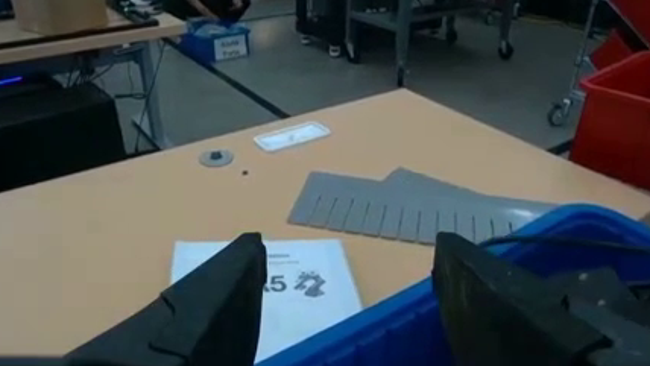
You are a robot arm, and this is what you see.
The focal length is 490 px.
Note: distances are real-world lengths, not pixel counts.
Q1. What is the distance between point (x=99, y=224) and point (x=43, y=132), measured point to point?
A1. 0.972 m or so.

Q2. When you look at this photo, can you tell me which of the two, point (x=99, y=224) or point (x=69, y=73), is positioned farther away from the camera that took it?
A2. My answer is point (x=69, y=73).

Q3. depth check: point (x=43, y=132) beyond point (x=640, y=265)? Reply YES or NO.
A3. YES

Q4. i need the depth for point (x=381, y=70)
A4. That's 3.699 m.

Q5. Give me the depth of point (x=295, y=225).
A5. Estimated at 0.875 m.

